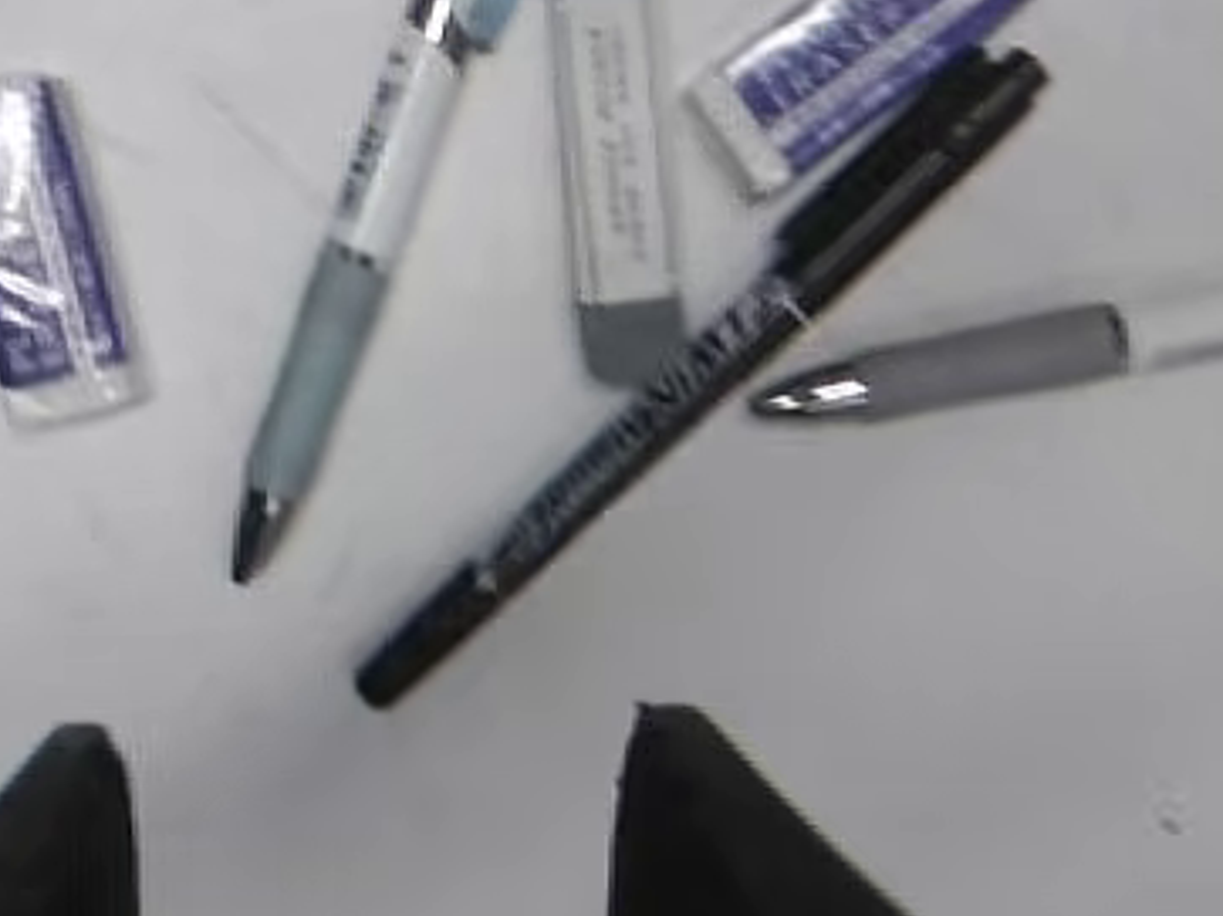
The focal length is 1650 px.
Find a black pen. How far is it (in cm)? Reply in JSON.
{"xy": [711, 376], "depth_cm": 24.7}
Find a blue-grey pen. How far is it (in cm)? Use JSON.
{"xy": [407, 130], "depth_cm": 24.5}
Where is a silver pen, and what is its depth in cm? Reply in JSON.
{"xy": [1133, 339], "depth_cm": 24.9}
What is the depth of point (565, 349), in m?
0.252
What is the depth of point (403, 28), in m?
0.243
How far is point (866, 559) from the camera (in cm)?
25.8
